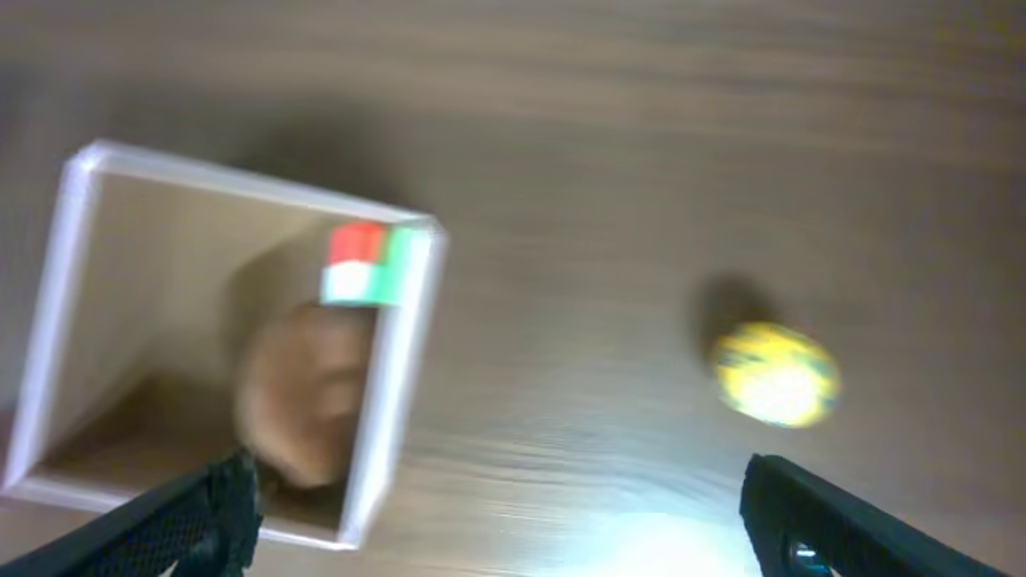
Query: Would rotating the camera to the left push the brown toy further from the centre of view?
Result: no
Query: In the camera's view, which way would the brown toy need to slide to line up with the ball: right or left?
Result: right
